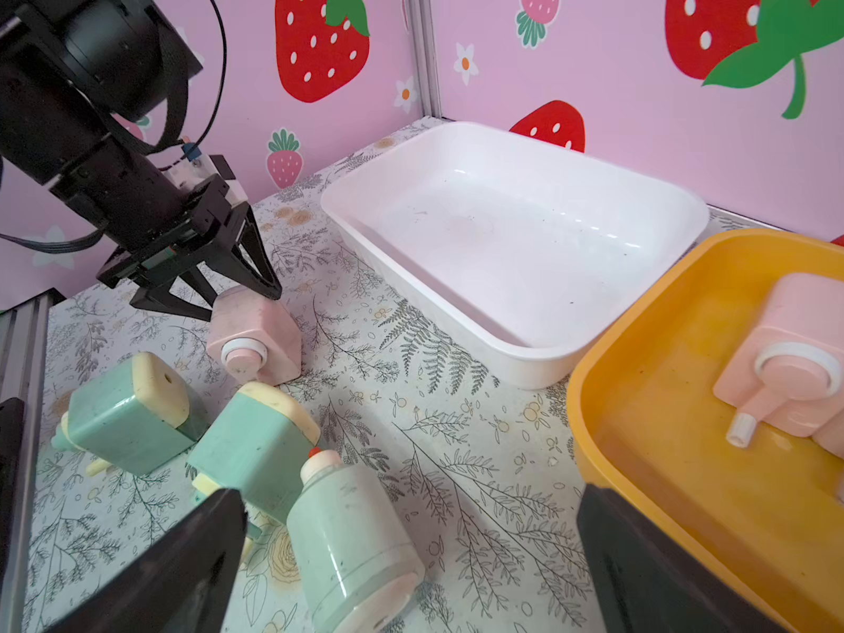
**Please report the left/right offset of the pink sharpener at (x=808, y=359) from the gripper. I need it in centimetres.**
22.5 cm right

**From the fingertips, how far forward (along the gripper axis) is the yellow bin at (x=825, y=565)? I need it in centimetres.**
5.9 cm

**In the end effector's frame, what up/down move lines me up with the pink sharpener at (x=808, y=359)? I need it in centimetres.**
2.6 cm down

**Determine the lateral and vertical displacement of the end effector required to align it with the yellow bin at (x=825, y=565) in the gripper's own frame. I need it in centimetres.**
23.4 cm right, 12.2 cm down

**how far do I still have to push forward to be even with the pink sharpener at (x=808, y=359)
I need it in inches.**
4.2 in

